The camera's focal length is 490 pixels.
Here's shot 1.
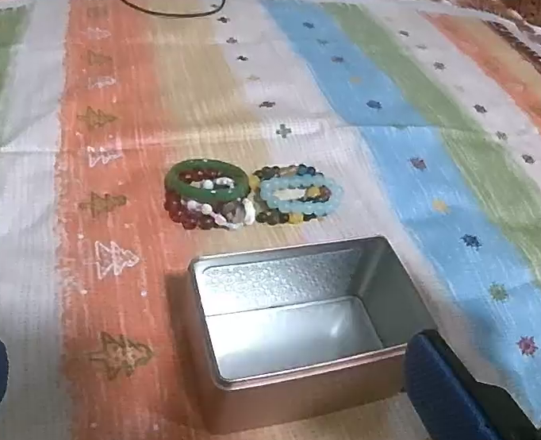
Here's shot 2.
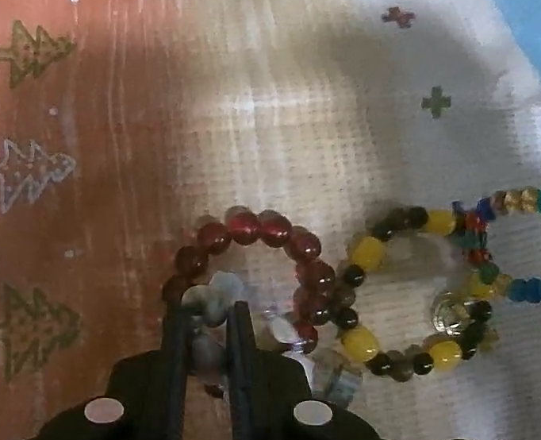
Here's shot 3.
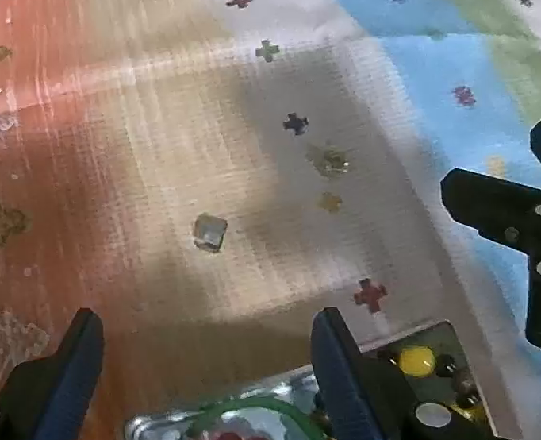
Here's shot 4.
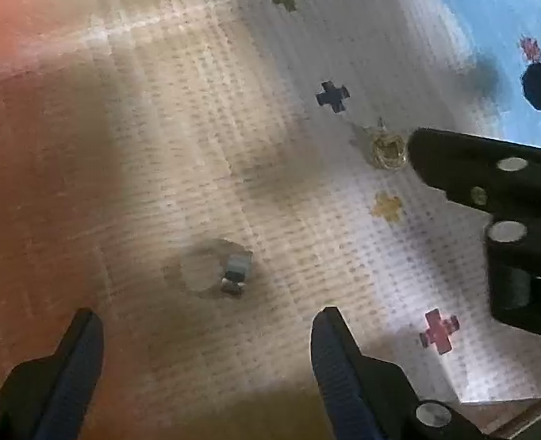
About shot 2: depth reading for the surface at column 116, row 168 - 19.6 cm.
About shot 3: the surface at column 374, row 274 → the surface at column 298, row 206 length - 5.8 cm.
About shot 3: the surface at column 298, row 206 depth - 27.9 cm.
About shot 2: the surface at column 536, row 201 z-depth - 14.5 cm.
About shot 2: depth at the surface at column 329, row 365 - 18.7 cm.
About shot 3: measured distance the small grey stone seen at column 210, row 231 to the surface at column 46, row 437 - 18.7 cm.
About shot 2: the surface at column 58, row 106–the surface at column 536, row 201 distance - 19.6 cm.
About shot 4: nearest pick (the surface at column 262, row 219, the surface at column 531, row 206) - The surface at column 531, row 206.
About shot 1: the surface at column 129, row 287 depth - 34.5 cm.
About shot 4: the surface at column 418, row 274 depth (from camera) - 20.2 cm.
